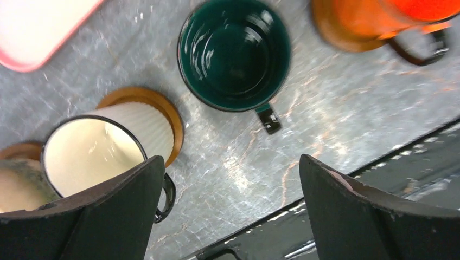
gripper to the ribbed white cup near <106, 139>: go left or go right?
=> left
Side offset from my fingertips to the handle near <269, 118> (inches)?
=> right: 1.8 in
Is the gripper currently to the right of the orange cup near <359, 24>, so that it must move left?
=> no
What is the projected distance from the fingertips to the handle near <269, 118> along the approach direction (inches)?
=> around 4.4 in
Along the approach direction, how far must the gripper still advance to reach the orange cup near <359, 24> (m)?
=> around 0.135 m
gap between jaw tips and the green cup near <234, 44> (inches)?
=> around 6.1 in
